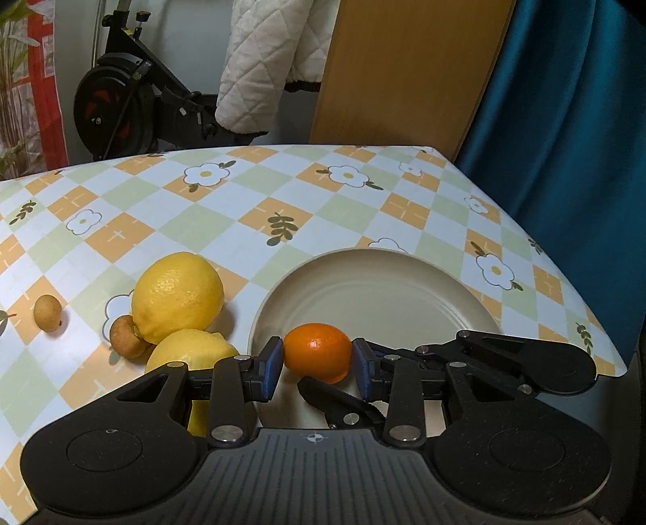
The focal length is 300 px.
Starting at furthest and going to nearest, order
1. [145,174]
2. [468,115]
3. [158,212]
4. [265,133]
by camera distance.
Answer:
1. [265,133]
2. [468,115]
3. [145,174]
4. [158,212]

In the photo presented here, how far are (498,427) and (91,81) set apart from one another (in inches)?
53.88

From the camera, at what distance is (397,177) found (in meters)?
0.408

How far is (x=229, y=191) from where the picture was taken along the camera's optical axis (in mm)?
315

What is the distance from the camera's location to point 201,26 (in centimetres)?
83.8

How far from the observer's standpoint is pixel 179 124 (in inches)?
35.36

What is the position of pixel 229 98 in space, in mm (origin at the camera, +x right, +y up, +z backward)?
(-213, 432, -634)

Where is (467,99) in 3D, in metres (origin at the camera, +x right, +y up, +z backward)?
(0.300, 0.344, -0.470)

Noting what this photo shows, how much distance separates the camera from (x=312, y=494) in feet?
0.144

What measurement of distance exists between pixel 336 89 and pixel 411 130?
0.173 meters

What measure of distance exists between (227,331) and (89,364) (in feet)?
0.352

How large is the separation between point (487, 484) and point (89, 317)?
25.1 centimetres

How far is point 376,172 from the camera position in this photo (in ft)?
1.333

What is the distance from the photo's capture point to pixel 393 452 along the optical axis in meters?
0.054

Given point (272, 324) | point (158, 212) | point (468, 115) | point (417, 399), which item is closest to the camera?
point (417, 399)

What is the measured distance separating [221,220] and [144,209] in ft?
0.288

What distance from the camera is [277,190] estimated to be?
33.2 centimetres

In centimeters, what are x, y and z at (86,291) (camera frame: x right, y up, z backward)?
(-18.9, -1.4, -19.6)

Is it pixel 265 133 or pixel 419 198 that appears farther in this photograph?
pixel 265 133

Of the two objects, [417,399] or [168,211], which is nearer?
[417,399]

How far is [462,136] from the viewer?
0.530 meters

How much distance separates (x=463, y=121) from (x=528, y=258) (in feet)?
1.092

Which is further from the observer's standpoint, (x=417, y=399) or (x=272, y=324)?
(x=272, y=324)
